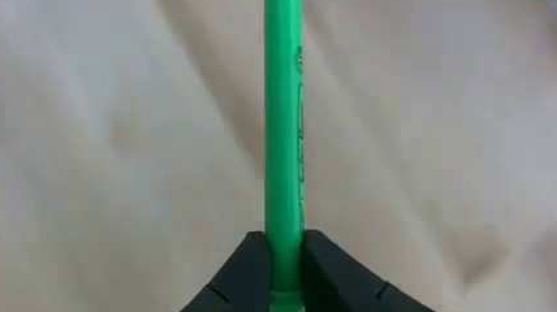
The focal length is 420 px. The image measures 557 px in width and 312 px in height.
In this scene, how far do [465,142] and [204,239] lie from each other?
9.9 centimetres

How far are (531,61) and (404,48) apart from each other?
49mm

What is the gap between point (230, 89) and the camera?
0.15m

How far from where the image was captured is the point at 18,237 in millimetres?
135

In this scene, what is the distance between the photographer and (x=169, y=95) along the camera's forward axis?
145 mm

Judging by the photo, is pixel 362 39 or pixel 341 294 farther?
pixel 362 39

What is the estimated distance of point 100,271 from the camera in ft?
0.45

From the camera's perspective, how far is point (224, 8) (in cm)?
15.1

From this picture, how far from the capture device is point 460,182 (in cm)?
15.5

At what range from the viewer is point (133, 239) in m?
0.14

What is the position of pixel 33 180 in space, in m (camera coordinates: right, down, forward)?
(-0.083, 0.008, 0.137)

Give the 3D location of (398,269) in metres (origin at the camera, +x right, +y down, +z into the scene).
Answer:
(0.042, 0.040, 0.149)

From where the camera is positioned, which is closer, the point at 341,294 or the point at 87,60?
the point at 341,294

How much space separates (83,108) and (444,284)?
140 mm

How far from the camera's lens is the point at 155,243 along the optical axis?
14.0cm

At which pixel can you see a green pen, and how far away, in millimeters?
(283, 105), 101 millimeters

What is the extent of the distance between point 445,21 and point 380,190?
0.218 ft
